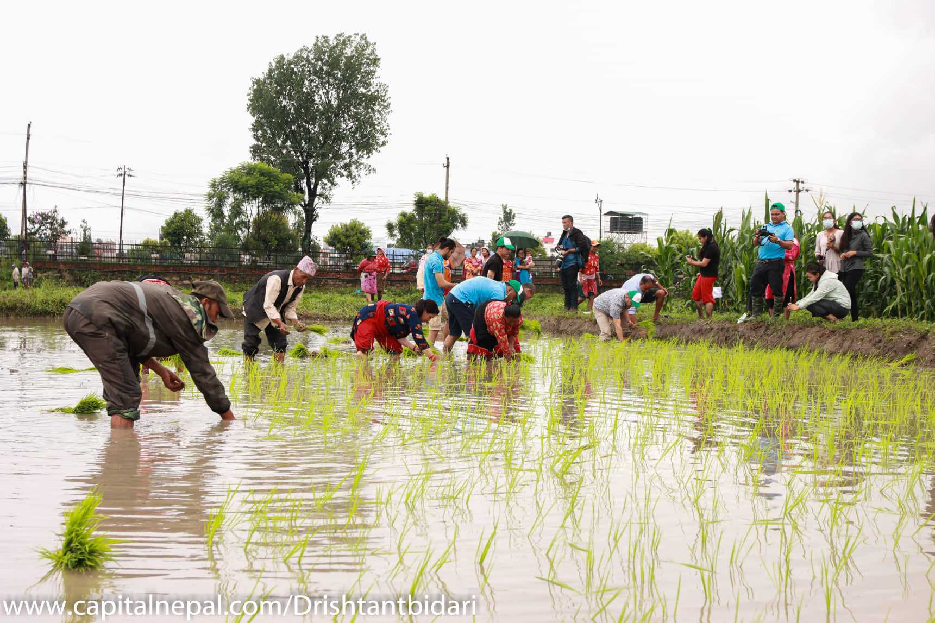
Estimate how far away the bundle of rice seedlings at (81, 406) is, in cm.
521.1
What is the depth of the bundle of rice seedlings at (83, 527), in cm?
236.7
